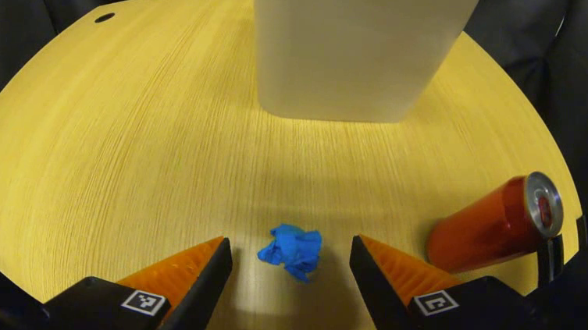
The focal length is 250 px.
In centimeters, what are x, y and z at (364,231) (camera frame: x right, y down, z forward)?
(5.7, 6.3, 19.4)

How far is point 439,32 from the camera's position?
0.147 meters

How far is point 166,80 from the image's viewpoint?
26.3cm

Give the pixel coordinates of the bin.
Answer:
(358, 5)

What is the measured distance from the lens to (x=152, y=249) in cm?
16.6

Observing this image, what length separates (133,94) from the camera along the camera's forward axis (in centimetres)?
24.5

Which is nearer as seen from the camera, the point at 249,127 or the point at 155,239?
the point at 155,239

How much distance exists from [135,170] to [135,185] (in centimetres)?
1.7

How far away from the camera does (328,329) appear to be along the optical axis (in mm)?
149

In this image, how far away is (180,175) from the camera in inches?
7.99

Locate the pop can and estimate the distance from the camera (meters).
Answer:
(494, 223), 0.116 meters

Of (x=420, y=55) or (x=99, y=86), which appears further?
(x=99, y=86)

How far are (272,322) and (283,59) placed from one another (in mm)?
232

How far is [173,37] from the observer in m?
0.320

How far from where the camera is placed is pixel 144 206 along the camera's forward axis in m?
0.183

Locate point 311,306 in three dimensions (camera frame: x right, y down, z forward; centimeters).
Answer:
(1.3, 12.1, 15.9)

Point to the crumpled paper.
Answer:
(292, 250)

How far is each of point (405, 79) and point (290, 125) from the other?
12.5 cm

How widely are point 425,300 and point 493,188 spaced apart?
0.803 feet

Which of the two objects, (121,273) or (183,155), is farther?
(183,155)
